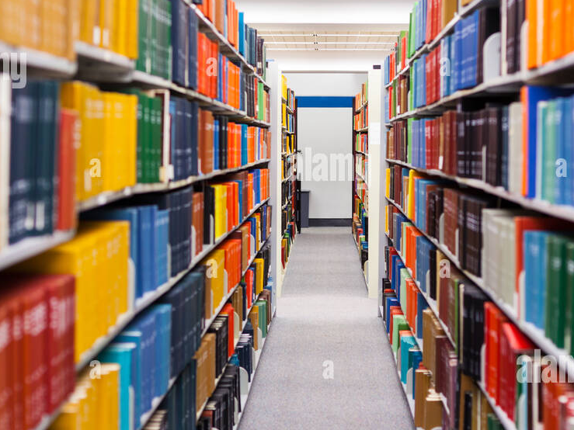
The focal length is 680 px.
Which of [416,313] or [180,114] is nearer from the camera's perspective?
[180,114]

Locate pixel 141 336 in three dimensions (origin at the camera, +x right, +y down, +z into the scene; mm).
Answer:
(-465, 391, 2243)

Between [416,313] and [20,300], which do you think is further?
[416,313]

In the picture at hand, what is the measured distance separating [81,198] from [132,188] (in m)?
0.48

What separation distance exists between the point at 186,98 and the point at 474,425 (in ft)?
6.37

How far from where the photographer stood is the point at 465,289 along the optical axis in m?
2.90

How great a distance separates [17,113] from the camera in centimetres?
134

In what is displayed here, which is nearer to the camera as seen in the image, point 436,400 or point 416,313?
point 436,400

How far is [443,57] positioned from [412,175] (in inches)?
62.8

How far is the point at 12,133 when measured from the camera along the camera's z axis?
52.2 inches

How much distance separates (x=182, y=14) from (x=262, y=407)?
2.73 m

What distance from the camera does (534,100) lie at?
2015mm

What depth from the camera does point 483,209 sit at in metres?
2.68

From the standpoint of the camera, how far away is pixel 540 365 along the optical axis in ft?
6.26

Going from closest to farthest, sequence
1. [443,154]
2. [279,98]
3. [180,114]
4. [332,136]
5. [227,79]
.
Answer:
[180,114] → [443,154] → [227,79] → [279,98] → [332,136]

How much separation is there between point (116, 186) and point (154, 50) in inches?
25.5

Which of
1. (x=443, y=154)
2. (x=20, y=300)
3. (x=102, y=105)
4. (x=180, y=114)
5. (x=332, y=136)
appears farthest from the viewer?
(x=332, y=136)

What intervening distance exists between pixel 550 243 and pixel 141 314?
4.65ft

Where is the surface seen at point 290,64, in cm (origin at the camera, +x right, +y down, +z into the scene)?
(7, -299, 1360)

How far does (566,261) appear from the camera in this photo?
1719 mm

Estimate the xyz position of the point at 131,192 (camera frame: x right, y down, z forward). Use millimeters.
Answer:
(-495, -74, 2226)

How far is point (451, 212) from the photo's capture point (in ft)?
10.8

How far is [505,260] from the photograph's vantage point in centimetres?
229
